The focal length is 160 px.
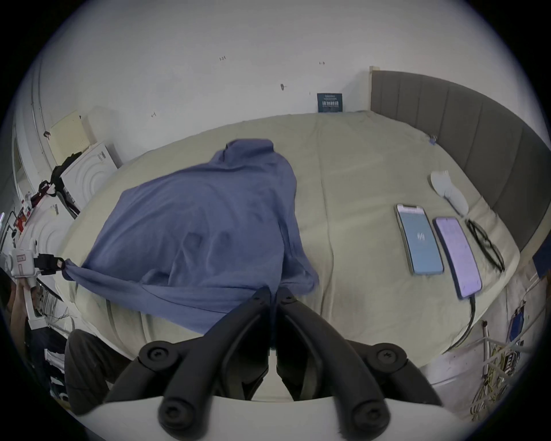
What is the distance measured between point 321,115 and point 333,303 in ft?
2.894

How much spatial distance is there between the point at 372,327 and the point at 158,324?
0.303 meters

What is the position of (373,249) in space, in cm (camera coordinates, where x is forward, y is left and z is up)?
(21.3, -14.5, -4.2)

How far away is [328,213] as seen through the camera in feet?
0.882

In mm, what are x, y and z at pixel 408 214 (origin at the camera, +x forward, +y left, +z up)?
(236, -245, 12)

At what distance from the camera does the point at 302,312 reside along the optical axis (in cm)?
7.5

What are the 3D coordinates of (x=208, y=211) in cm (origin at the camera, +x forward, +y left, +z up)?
(29.4, 12.9, 1.8)

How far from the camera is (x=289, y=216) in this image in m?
0.260

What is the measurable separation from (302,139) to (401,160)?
321 millimetres

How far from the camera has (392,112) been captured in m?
0.573

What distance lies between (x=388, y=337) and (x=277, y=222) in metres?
0.227

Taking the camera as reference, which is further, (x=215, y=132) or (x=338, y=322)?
(x=215, y=132)

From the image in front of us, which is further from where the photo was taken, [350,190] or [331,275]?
[350,190]

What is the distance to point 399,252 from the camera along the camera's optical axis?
7.85 inches

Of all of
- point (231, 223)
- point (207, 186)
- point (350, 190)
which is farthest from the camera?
point (207, 186)

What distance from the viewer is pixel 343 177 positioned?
325mm

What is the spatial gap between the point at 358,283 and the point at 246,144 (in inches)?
14.96

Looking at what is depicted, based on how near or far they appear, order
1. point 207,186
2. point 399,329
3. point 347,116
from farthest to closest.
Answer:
point 347,116
point 207,186
point 399,329

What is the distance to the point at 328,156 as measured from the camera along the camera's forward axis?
0.392 meters

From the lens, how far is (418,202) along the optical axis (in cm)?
24.9

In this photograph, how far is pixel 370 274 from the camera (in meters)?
0.189

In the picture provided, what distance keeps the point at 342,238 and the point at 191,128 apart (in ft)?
4.032

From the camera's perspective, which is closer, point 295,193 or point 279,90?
point 295,193
